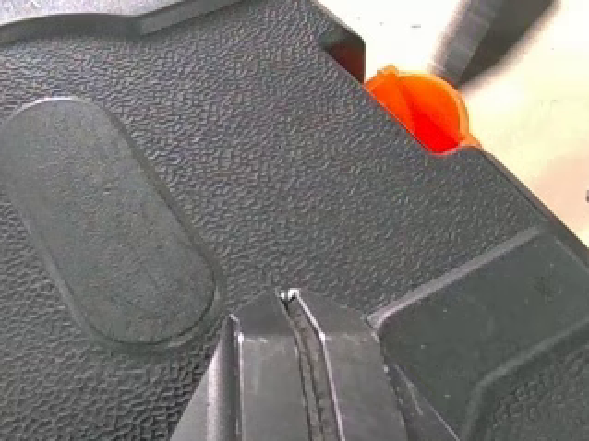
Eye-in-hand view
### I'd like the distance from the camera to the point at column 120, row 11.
Somewhere near 16.5cm.

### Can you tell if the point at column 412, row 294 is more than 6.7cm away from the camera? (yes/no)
yes

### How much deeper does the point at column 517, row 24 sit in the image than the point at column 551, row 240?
Around 6.3cm deeper.

